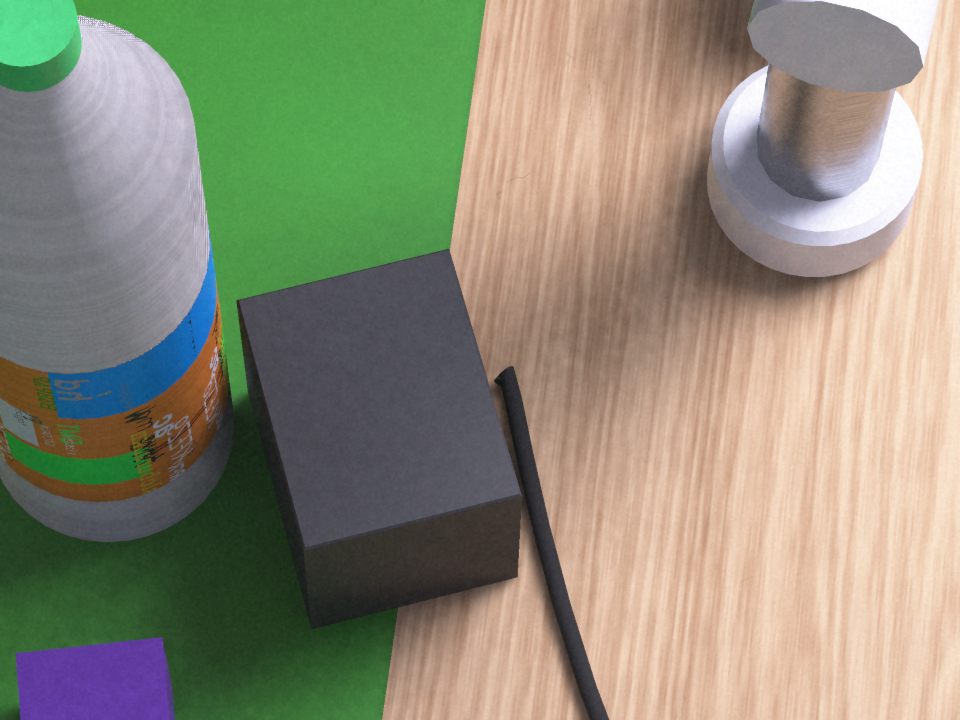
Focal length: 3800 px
**The box @ <381, 438> is how far from the camera? Measure in m.**
1.28 meters

**Depth to the surface at <406, 429>, please. Measure in m.**
1.28 meters

**distance from the box @ <381, 438> to the surface at <573, 418>? Measure in m.**
0.11 meters

**camera to the surface at <406, 308> distance pls
Measure in m.**
1.30 meters

**Please tell me the depth of the surface at <117, 575> as seen from the camera. Measure in m.**
1.35 meters

**Give me the depth of the surface at <795, 134>. Measure in m.**
1.33 meters

**Camera-to-surface at <573, 418> range? Measure in m.**
1.37 meters

